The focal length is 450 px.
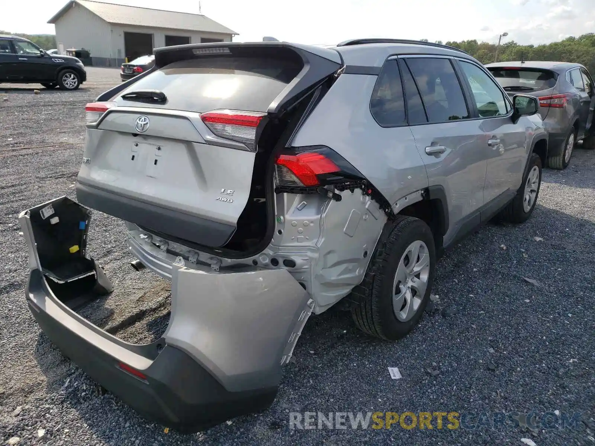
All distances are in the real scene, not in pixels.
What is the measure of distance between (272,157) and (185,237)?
0.62 m

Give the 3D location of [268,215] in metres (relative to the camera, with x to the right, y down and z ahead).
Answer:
(-0.15, -0.04, 2.27)

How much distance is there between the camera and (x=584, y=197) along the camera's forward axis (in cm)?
657

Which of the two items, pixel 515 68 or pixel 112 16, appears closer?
pixel 515 68

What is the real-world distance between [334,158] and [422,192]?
965 millimetres

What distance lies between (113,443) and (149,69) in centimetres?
239

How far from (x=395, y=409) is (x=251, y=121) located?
1738 millimetres

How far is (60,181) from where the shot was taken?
6371 mm

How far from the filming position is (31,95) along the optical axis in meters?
14.2

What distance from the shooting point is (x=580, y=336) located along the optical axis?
10.5 feet

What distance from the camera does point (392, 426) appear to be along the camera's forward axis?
2408 mm

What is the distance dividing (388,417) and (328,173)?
4.49 feet

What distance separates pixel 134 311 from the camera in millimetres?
3316

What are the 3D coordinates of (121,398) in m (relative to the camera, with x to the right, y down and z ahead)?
(-0.84, 0.84, 2.17)

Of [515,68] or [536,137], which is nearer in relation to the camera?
[536,137]

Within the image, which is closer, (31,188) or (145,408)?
(145,408)

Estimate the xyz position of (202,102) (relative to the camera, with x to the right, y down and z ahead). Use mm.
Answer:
(-512, -648, 2434)

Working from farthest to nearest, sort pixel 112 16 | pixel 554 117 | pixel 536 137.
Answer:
1. pixel 112 16
2. pixel 554 117
3. pixel 536 137

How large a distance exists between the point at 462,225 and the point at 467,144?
672 millimetres

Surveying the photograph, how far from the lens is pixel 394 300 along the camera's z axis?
2.90 m

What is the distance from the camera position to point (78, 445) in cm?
222

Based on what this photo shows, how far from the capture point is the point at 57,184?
621 cm

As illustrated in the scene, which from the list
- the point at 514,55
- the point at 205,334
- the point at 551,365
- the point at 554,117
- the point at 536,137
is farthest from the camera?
the point at 514,55
